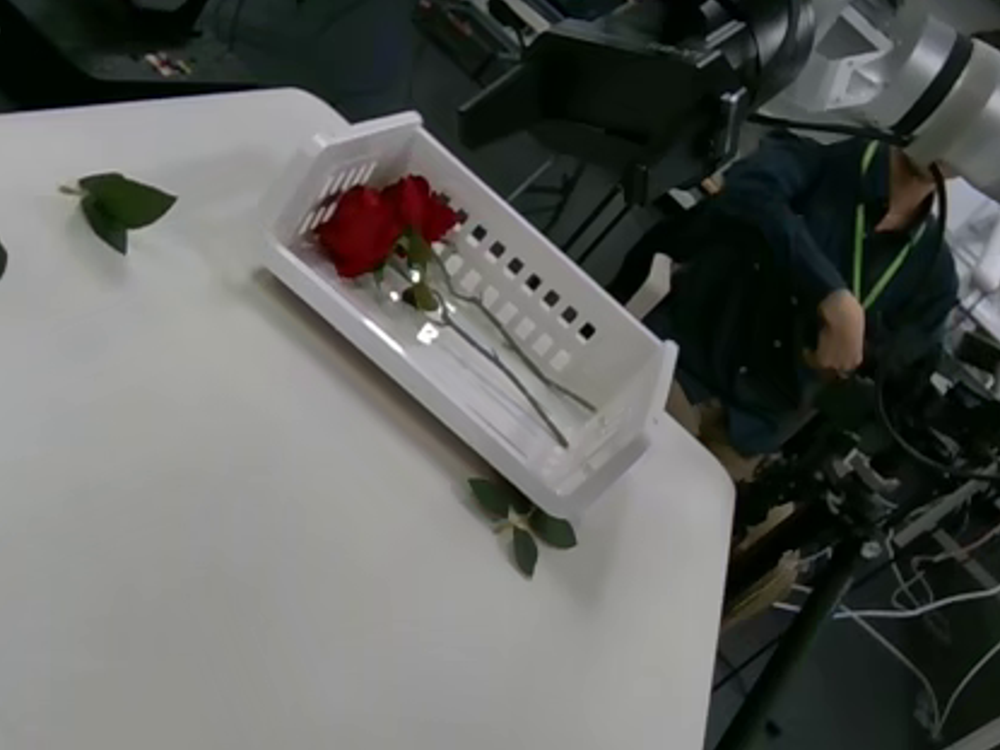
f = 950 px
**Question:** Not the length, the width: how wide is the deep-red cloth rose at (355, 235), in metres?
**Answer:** Maybe 0.060 metres.

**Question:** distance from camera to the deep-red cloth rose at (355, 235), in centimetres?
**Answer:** It's roughly 83.7 centimetres from the lens.

